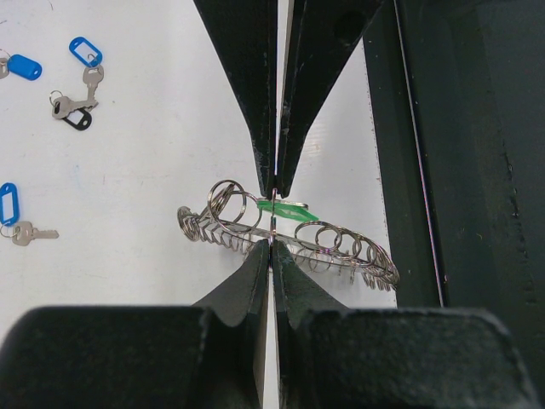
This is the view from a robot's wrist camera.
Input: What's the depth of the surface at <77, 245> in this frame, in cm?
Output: ~32.9 centimetres
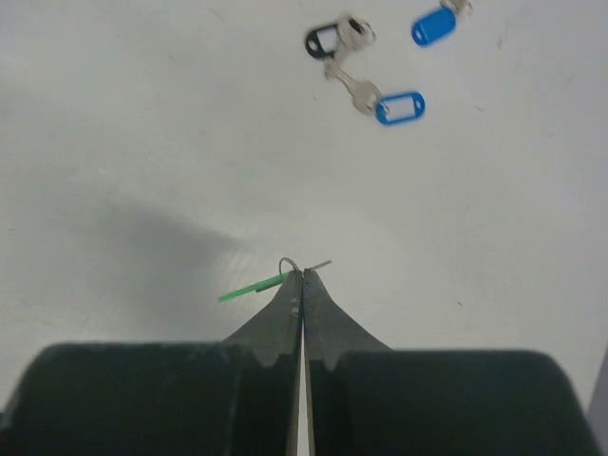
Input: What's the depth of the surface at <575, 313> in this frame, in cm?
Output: ~38.5 centimetres
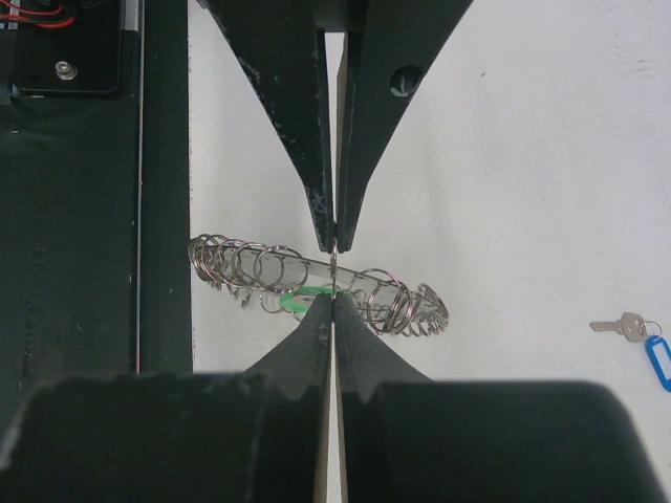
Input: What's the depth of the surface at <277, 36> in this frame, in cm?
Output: ~8.3 centimetres
